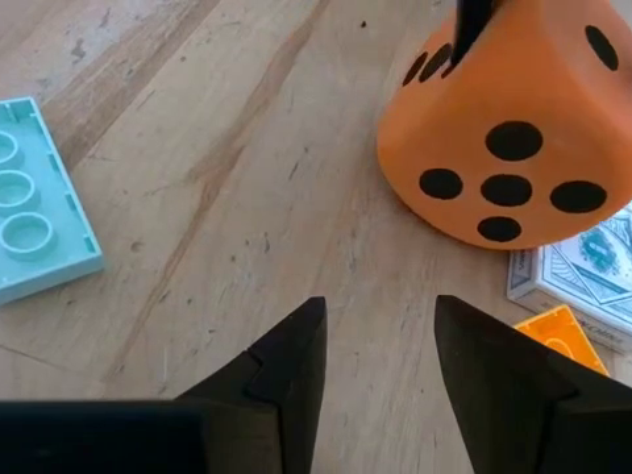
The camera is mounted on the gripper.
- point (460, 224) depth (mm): 175
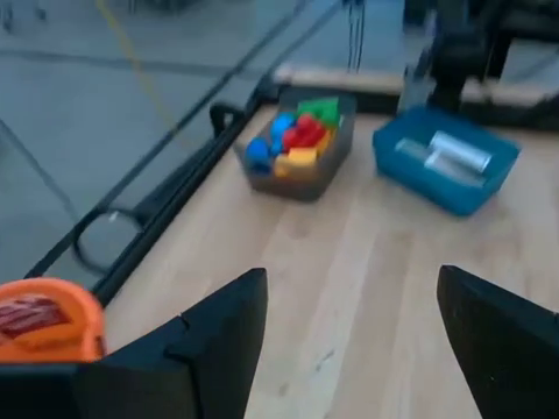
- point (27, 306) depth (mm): 355
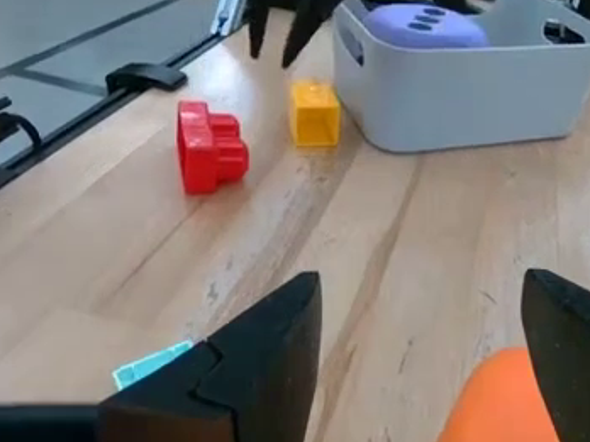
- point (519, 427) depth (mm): 135
